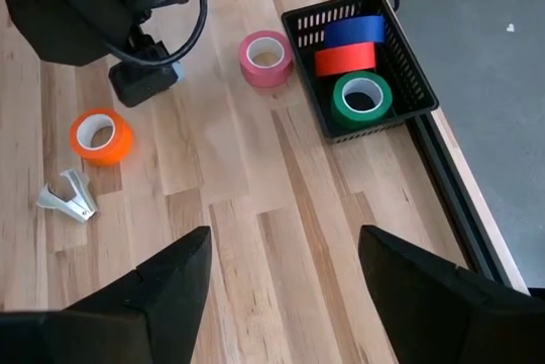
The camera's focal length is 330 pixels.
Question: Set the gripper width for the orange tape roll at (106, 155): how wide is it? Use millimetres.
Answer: 65

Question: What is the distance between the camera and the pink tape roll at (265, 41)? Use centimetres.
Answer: 38

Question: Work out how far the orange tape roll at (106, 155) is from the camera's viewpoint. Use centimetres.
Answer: 35

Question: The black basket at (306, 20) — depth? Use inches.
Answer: 14

